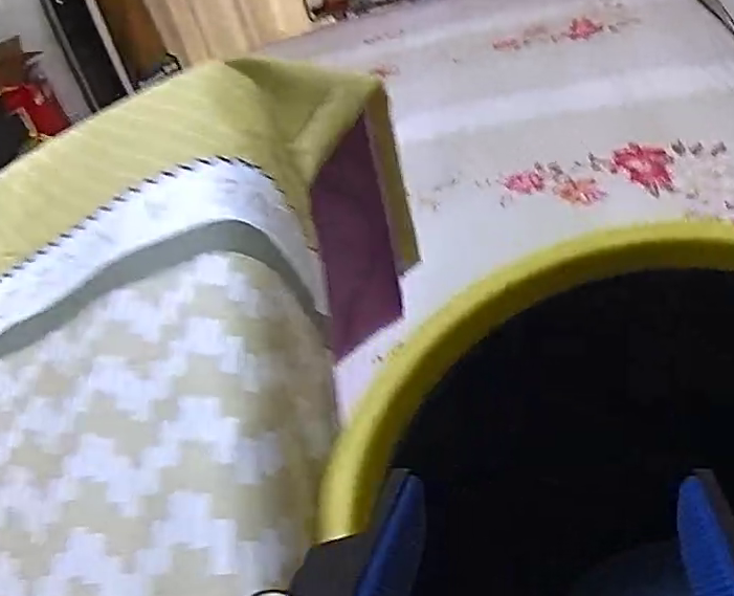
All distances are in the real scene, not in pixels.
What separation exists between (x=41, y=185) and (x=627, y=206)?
2.891ft

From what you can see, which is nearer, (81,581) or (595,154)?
(81,581)

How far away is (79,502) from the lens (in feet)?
0.618

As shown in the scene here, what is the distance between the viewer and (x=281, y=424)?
0.667ft

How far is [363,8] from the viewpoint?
2.303m

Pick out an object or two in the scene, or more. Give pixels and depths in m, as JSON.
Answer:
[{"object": "yellow-rimmed dark bin", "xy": [441, 367], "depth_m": 0.242}]

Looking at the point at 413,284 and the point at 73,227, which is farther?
the point at 413,284

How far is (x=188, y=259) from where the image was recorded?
255 mm

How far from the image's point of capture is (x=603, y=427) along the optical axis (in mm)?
272

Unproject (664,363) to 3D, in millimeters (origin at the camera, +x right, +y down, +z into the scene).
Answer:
(127, 28, 256)

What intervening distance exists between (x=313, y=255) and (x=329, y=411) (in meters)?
0.105

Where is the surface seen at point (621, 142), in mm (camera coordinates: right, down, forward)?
(466, -299, 1121)

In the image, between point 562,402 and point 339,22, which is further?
point 339,22

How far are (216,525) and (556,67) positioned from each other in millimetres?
1493

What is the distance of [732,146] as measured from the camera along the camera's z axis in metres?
1.005

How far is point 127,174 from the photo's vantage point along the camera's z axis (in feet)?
1.072

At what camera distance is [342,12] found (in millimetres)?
2347

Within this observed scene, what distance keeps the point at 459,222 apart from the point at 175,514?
3.185 ft
